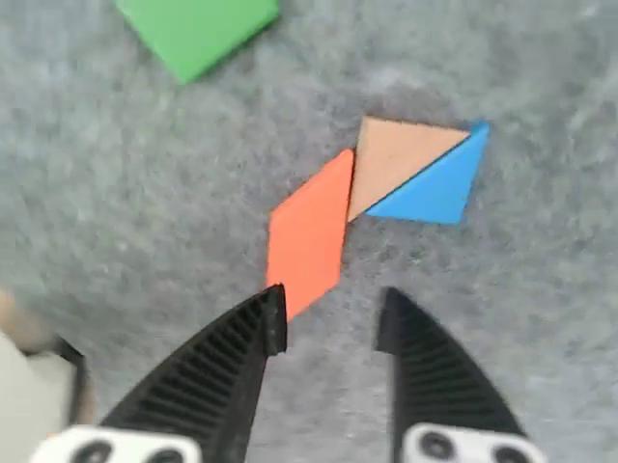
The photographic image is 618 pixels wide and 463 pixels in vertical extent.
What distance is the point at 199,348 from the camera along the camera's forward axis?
0.093 meters

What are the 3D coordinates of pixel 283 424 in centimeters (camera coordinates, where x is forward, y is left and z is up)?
(19.3, 1.6, -8.6)

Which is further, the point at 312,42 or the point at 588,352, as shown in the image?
the point at 588,352

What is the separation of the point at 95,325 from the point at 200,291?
41 mm

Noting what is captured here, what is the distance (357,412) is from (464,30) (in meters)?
0.157

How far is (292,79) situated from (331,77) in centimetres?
1.2

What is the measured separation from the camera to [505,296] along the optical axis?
0.582 ft

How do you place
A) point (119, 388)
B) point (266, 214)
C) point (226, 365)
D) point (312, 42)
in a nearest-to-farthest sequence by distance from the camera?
1. point (226, 365)
2. point (312, 42)
3. point (266, 214)
4. point (119, 388)

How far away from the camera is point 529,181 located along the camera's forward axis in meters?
0.158

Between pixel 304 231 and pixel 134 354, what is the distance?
0.280ft

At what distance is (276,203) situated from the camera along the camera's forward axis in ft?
0.497

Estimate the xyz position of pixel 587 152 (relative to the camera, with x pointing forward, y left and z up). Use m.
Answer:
(0.155, -0.095, 0.028)

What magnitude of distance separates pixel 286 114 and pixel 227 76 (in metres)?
0.021

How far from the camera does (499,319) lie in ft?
0.597

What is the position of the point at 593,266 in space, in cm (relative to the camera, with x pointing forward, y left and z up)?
(17.6, -11.1, -1.4)

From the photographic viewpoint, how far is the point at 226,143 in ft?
0.465

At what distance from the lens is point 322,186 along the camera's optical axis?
0.141 m

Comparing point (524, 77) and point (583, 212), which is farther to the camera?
point (583, 212)

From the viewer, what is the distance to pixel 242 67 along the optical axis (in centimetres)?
13.3

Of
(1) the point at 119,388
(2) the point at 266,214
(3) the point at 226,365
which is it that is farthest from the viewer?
(1) the point at 119,388

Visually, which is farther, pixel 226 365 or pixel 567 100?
pixel 567 100

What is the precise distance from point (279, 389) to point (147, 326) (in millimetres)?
61

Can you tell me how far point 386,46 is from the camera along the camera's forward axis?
0.135 meters
